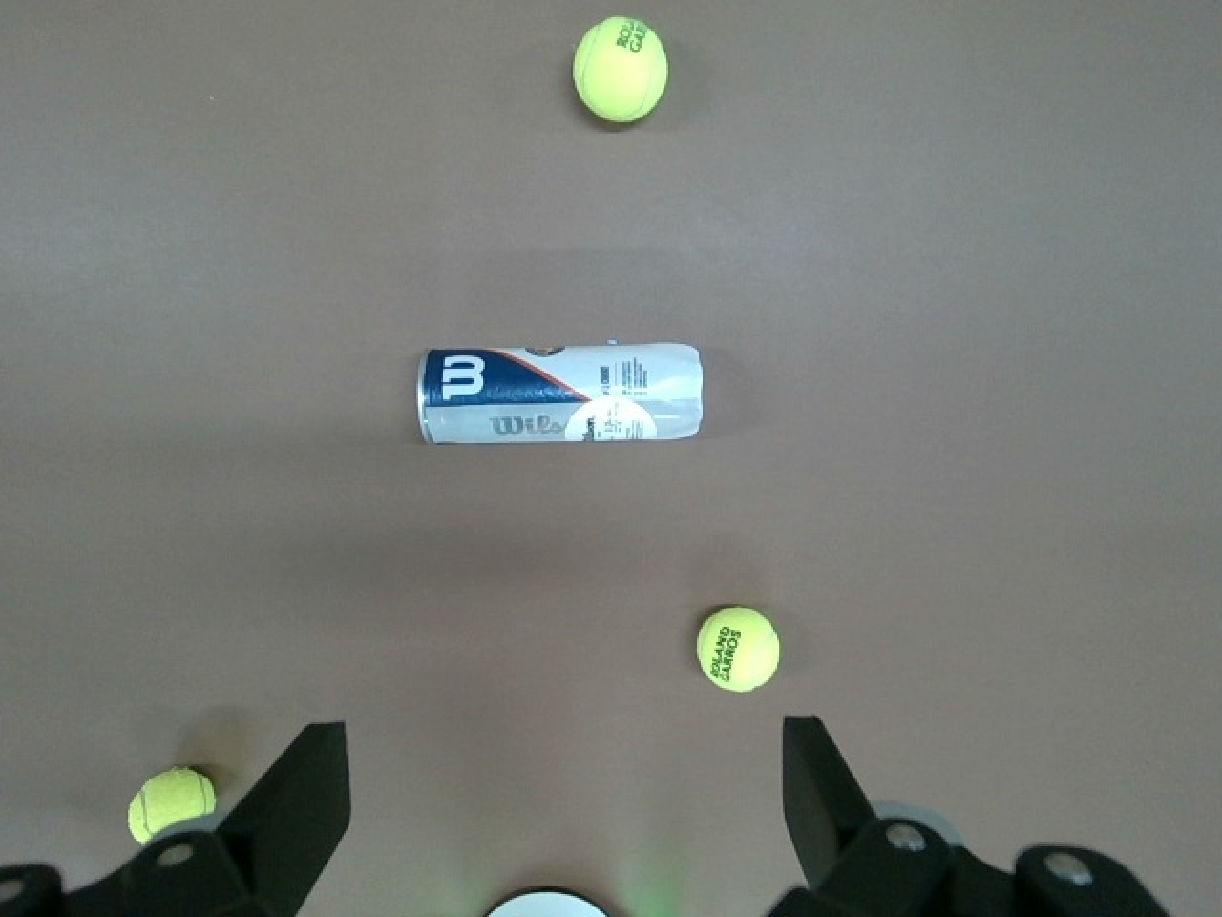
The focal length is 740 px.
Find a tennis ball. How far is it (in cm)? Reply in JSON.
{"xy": [621, 58], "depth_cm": 50.8}
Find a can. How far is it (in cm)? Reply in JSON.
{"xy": [608, 392], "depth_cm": 54.4}
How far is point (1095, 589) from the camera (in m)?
0.642
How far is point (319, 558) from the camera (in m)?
0.644
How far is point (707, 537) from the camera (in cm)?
63.7
